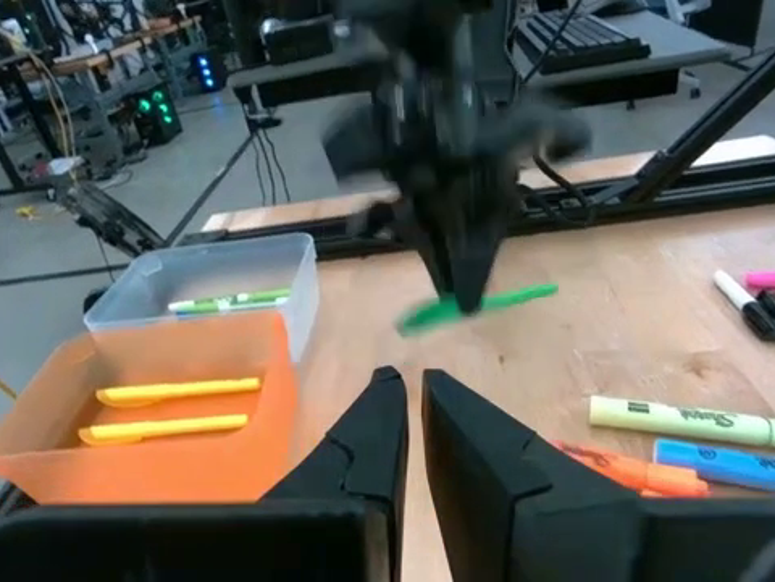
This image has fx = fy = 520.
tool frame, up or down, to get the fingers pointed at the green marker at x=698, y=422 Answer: In gripper coordinates, pointing straight at the green marker at x=698, y=422 requires the gripper to move down.
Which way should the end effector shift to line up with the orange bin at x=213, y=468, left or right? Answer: The side of the gripper that the orange bin at x=213, y=468 is on is the left.
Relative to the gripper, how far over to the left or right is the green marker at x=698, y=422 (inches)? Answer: The sideways correction needed to align the end effector with the green marker at x=698, y=422 is 7 inches right.
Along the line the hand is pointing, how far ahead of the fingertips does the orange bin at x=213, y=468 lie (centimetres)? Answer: Along the tool axis, the orange bin at x=213, y=468 sits beyond the tool tip by 17 centimetres.
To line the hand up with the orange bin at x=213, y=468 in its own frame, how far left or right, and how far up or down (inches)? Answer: The in-plane displacement from the gripper axis to the orange bin at x=213, y=468 amounts to 4 inches left and 6 inches down.
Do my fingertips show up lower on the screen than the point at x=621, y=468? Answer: No.
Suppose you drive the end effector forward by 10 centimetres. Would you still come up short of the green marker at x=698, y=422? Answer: yes
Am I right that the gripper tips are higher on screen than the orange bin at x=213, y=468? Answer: Yes.
